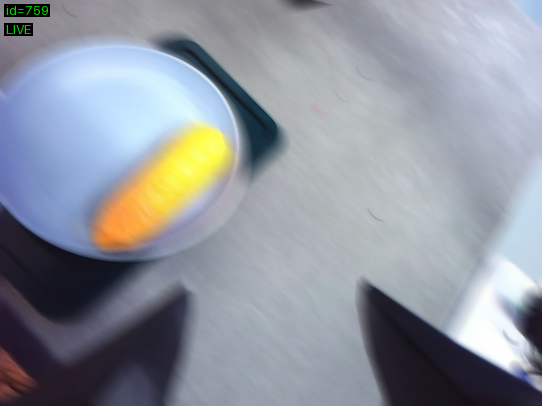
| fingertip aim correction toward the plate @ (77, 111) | left 17.4 cm / up 2.9 cm |
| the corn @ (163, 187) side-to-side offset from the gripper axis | left 8.8 cm |
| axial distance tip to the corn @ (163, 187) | 17.3 cm |
